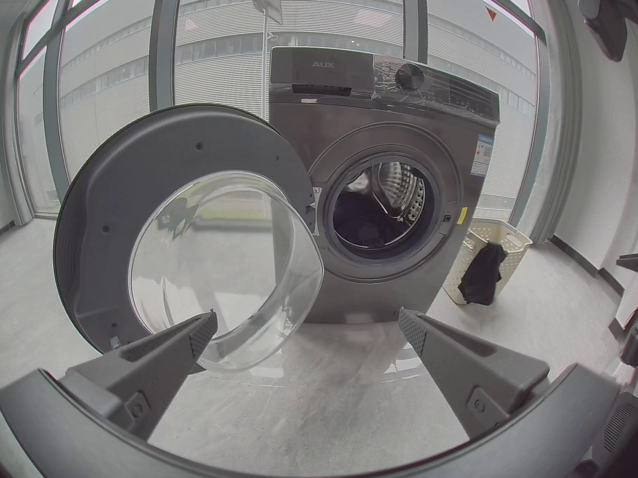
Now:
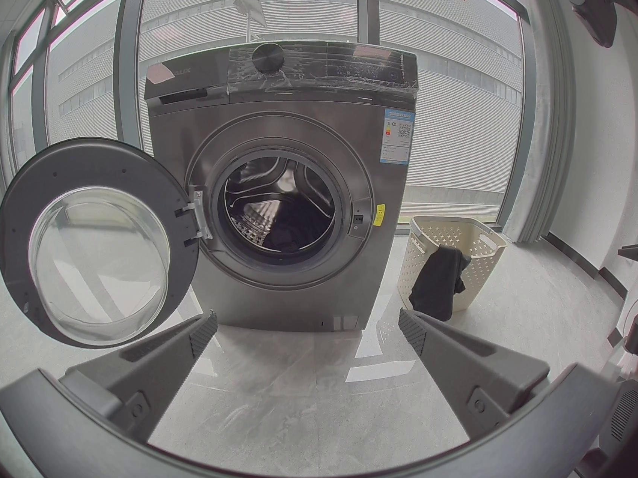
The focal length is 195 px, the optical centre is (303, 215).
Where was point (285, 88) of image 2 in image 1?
[419, 106]
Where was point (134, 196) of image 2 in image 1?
[278, 187]
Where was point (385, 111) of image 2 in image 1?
[478, 135]
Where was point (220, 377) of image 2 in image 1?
[307, 373]
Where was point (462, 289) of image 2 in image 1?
[499, 279]
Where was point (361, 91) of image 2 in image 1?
[467, 119]
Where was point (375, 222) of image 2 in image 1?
[458, 221]
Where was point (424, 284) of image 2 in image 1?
[474, 274]
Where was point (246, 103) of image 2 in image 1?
[386, 111]
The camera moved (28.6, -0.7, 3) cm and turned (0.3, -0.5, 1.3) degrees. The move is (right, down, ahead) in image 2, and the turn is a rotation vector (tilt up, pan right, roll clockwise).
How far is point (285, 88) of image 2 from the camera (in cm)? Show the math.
In image 1: (419, 106)
Lens distortion: too large to triangulate
Depth by eye ~ 32.5 cm
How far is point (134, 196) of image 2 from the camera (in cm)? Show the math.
In image 1: (278, 187)
Lens distortion: too large to triangulate
Depth by eye ~ 29.9 cm
